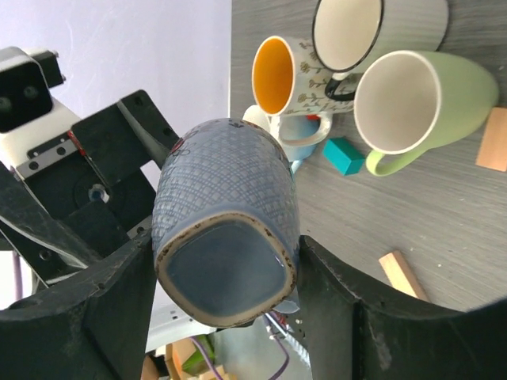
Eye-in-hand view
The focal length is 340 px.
Which direction, right or left as seen by the camera, moves the teal block located at <342, 154> horizontally farther from the blue-grey patterned cup? Right
Which direction would be a mistaken instruction for sliding from the teal block located at <342, 154> over to the blue-grey patterned cup in this image, left or right? Right
If the teal block located at <342, 154> and the blue-grey patterned cup swapped places, would the teal block located at <342, 154> end up closer to the camera than it is now? Yes
In a camera coordinate system whose z axis points into the scene, would the blue-grey patterned cup sit at a higher z than the teal block located at <342, 154>? No
